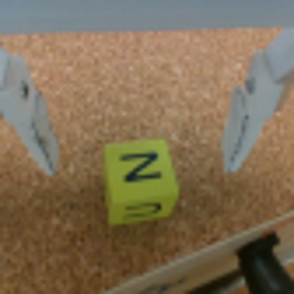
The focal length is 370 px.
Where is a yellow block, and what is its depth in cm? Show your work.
Pixel: (138, 183)
Opposite edges: (106, 182), (176, 182)
Span in the image = 176 - 106 = 70 px
Physical span ≈ 3.4 cm
Depth = focal length * physical span / span in the image = 370 * 3.4 / 70 = 18.0 cm
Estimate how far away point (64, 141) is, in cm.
22.3
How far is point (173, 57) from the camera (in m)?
0.27
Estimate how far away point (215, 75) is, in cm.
26.0
